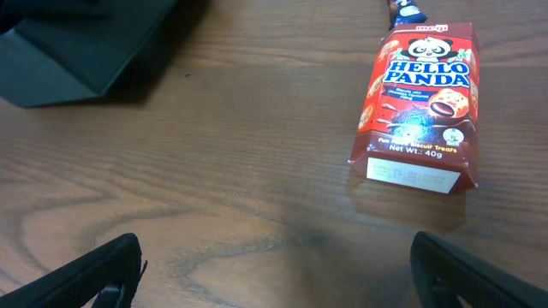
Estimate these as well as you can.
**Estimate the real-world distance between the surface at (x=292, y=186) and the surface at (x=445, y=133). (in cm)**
11.2 cm

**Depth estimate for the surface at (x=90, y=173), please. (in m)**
0.277 m

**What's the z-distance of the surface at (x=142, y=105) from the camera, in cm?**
32.0 cm

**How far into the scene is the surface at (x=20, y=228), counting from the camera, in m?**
0.256 m

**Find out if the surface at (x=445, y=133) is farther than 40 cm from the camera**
no

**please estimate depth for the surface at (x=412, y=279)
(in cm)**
16.9 cm

